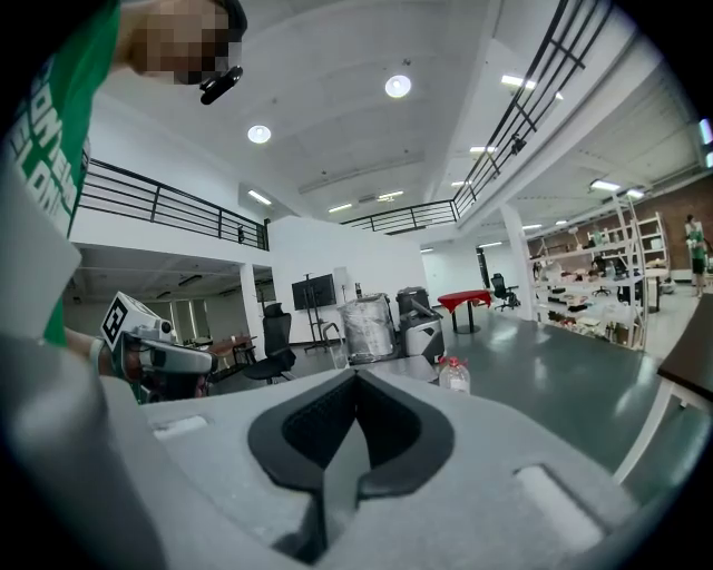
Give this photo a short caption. Fisheye gripper view of a busy workspace
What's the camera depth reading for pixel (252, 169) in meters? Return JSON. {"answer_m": 4.19}
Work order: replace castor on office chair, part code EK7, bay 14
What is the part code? EK7
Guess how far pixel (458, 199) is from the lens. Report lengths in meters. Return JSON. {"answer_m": 4.63}
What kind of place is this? It is a large, bright indoor workspace with white walls, a shiny floor and a railed upper level.
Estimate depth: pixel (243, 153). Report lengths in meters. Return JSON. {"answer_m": 3.69}
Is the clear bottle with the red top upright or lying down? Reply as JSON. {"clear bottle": "upright"}
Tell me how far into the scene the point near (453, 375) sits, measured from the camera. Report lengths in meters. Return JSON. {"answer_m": 1.14}
